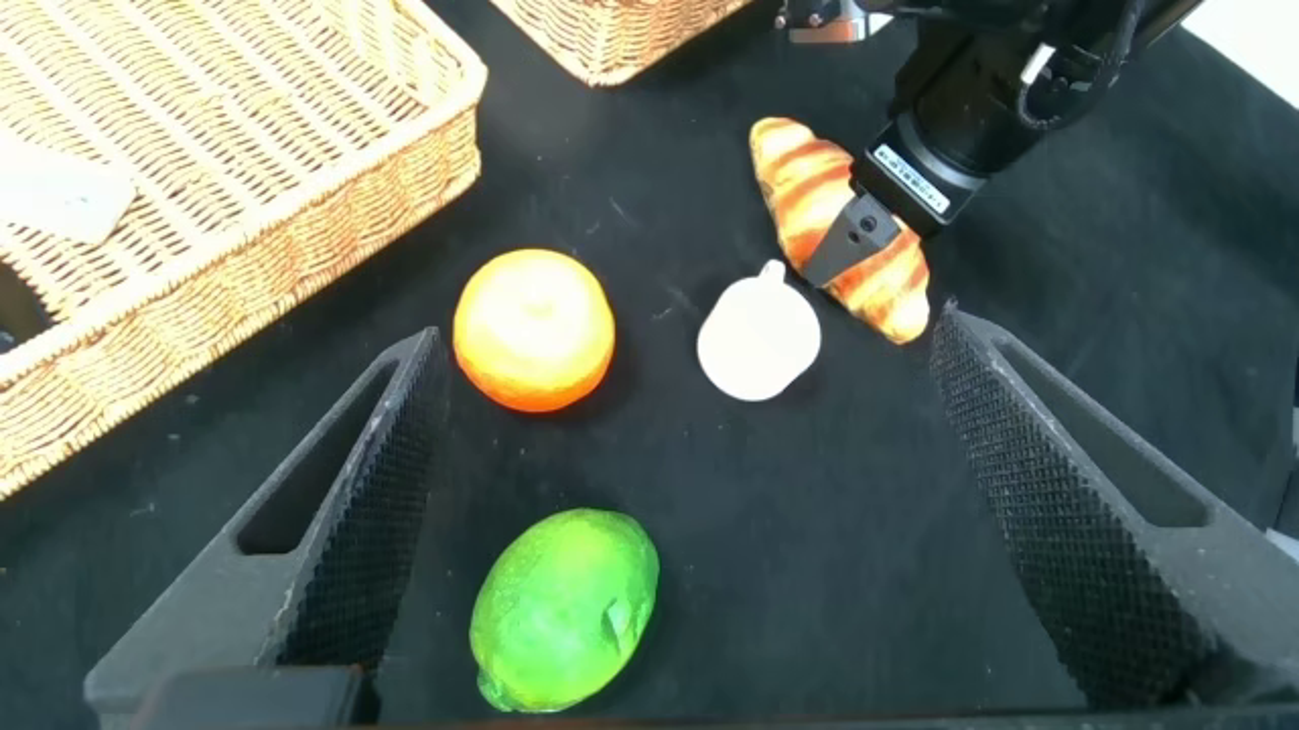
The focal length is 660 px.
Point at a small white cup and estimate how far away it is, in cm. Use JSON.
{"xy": [760, 335], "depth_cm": 32.0}
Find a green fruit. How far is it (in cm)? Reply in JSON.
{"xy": [565, 597], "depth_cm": 23.2}
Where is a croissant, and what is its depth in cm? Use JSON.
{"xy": [800, 163], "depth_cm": 37.8}
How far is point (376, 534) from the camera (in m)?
0.091
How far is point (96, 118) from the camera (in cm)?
32.2
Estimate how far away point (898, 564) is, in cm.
32.5
